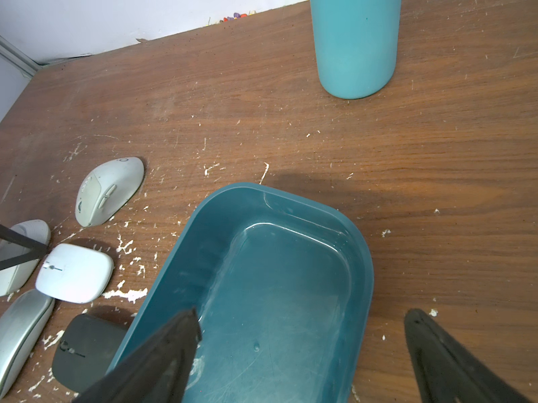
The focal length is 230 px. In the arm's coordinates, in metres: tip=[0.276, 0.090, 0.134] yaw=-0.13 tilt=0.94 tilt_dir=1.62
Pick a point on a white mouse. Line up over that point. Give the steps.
White mouse: at (113, 182)
Spot straight below the gripper: (330, 321)
Error right in the image ≈ -0.276 m
Error up in the image ≈ 0.150 m
Image right, in the arm's axes = (cos(yaw), sin(yaw)) = (cos(-0.13), sin(-0.13)) = (0.992, -0.130)
Image up, in the arm's axes = (-sin(yaw), cos(yaw)) = (0.130, 0.992)
Move = error right × image right + error up × image up = -0.276 × (0.992, -0.130) + 0.150 × (0.130, 0.992) = (-0.254, 0.185) m
New position = tip + move = (0.276, 0.090) + (-0.254, 0.185) = (0.022, 0.275) m
Length of the move = √((-0.254)² + 0.185²) = 0.314 m
Lined up before the move (within 0.02 m)? 0.314 ≥ 0.02, so no
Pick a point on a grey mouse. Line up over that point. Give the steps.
Grey mouse: at (37, 304)
Spot straight below the gripper: (330, 321)
Error right in the image ≈ -0.346 m
Error up in the image ≈ 0.012 m
Image right, in the arm's axes = (cos(yaw), sin(yaw)) = (cos(-0.13), sin(-0.13)) = (0.992, -0.130)
Image up, in the arm's axes = (-sin(yaw), cos(yaw)) = (0.130, 0.992)
Move = error right × image right + error up × image up = -0.346 × (0.992, -0.130) + 0.012 × (0.130, 0.992) = (-0.342, 0.057) m
New position = tip + move = (0.276, 0.090) + (-0.342, 0.057) = (-0.066, 0.147) m
Length of the move = √((-0.342)² + 0.057²) = 0.347 m
Lined up before the move (within 0.02 m)? 0.347 ≥ 0.02, so no
